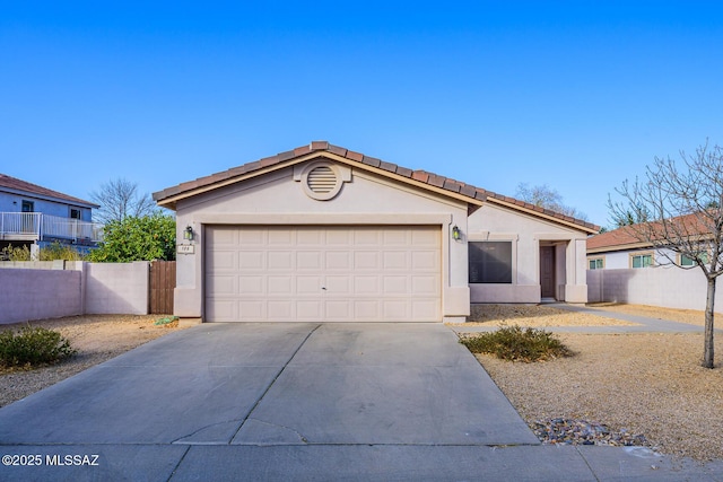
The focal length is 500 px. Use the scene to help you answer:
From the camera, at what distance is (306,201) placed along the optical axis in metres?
11.6

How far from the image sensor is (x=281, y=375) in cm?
710

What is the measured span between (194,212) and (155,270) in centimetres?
350

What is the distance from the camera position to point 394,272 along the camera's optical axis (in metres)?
11.7

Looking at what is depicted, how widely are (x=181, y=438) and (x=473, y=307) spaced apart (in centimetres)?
1198

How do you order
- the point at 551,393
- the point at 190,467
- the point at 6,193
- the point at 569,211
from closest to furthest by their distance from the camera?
the point at 190,467
the point at 551,393
the point at 6,193
the point at 569,211

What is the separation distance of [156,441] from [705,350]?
298 inches

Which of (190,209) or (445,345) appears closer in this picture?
(445,345)

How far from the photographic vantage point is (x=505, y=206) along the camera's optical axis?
17.4 meters

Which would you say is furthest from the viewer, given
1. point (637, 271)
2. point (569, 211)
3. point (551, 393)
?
point (569, 211)

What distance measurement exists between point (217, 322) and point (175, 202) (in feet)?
9.73

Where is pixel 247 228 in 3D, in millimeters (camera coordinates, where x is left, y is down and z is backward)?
(2688, -294, -11773)

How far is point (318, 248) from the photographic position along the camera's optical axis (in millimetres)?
11766

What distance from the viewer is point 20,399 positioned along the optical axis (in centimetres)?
611

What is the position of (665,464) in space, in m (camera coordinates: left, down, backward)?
(-2.62, 1.93, -4.29)

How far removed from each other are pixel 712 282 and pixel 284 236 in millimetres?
8316

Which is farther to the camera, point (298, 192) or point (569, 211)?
point (569, 211)

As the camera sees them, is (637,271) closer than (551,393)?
No

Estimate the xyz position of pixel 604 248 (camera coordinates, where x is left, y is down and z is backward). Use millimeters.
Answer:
(-12087, 393, -24688)

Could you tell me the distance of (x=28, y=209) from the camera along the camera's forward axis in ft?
94.1

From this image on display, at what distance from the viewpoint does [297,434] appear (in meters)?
5.02

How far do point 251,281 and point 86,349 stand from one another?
3730 millimetres

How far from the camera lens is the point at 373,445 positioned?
188 inches
